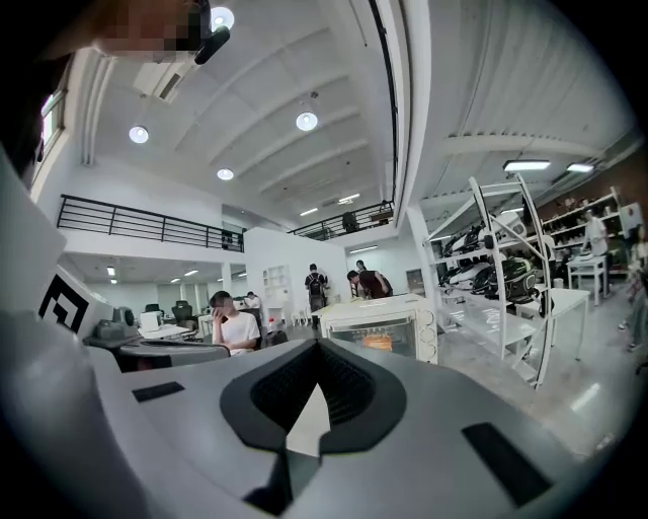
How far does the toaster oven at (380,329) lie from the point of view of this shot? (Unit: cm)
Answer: ~51.7 cm
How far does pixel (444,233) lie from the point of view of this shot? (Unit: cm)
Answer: ~197.2 cm
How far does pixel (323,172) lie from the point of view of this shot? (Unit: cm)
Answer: ~521.0 cm
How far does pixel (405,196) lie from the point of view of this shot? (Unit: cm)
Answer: ~257.3 cm
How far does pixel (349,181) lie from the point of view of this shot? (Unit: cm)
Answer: ~536.9 cm
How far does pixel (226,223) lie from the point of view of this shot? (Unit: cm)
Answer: ~483.7 cm
